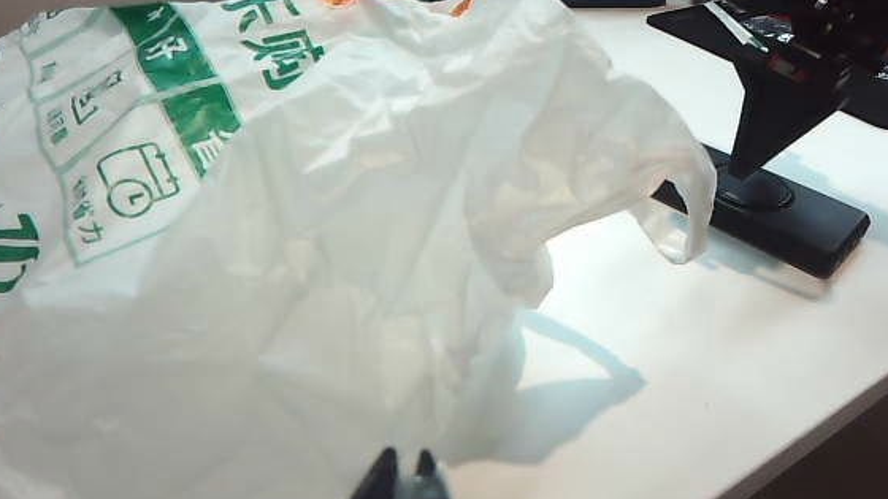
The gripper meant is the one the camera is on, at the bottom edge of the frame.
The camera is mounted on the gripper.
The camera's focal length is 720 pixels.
The approach-axis offset between the TCP and the bag near column 273, row 284 is 112 millimetres.
The approach-axis offset between the TCP and the power bank near column 779, row 211 is 332 millimetres.
The sideways correction needed to align the end effector with the power bank near column 779, row 211 is 199 millimetres to the right.
Measured sideways from the fingers, the position of the bag near column 273, row 284 is 53 millimetres to the left.
